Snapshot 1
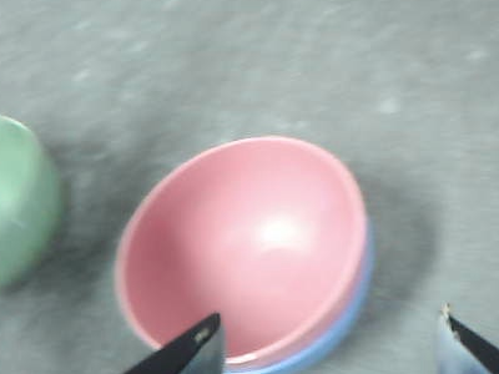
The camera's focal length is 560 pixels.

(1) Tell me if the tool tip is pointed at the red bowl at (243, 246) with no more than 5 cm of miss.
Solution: No
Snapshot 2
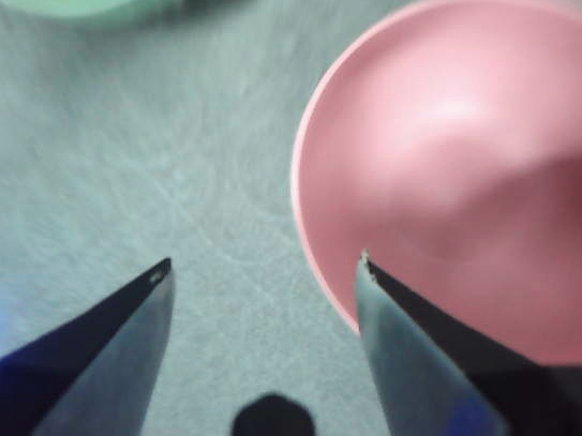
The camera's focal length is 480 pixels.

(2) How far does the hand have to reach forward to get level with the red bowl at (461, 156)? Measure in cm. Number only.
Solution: 12.1
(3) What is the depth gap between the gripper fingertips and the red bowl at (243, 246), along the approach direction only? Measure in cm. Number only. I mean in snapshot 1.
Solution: 25.0
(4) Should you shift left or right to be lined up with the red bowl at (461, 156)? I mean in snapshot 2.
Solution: right
